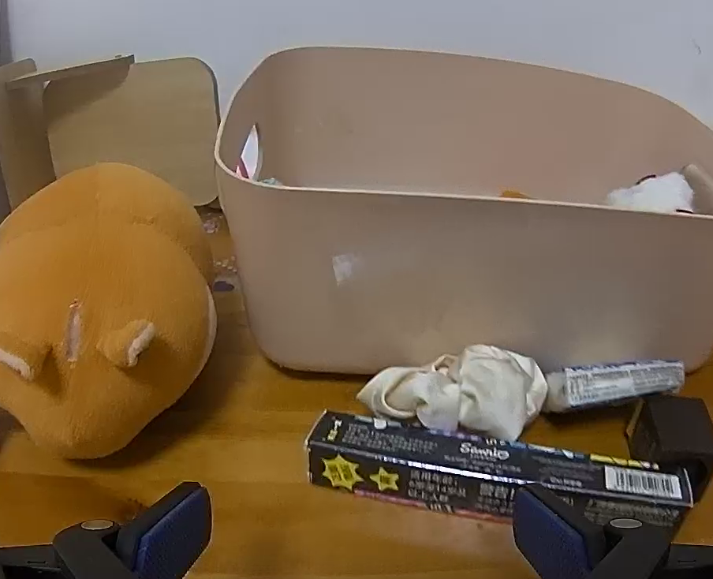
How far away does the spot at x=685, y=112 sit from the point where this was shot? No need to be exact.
36 cm

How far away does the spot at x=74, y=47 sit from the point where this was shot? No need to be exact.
50 cm

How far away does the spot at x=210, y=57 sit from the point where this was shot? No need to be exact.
52 cm

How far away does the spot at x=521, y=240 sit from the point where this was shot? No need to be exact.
23 cm

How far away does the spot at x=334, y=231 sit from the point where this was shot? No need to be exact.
23 cm

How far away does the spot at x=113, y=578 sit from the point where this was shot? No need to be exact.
8 cm

